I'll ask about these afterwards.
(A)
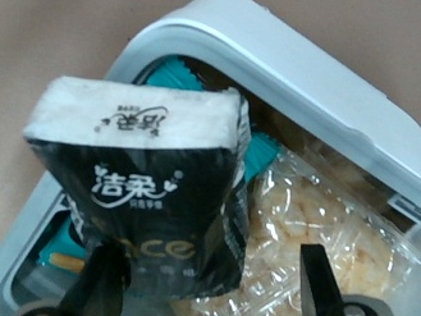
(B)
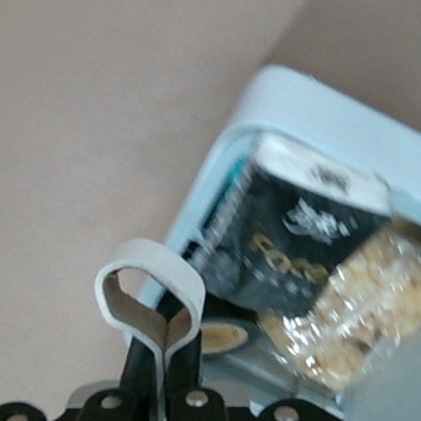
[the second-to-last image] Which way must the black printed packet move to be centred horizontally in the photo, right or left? Right.
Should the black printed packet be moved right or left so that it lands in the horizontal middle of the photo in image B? Left.
